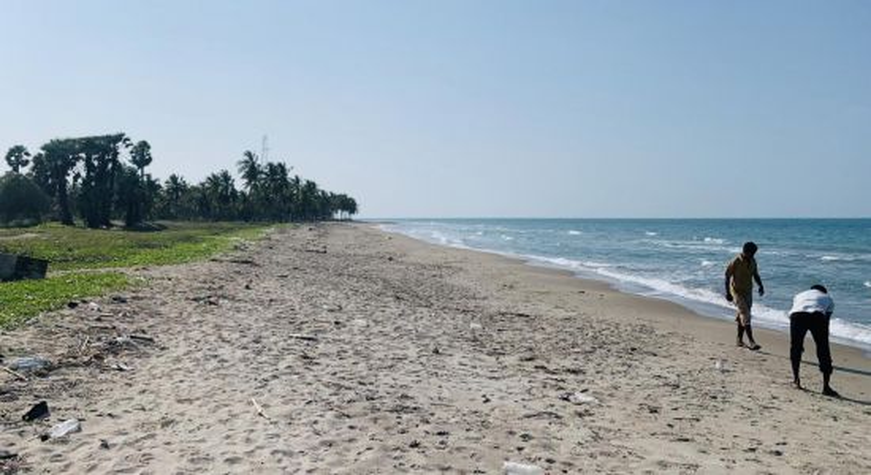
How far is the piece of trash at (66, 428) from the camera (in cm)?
650.4
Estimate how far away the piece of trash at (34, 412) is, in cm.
680.9
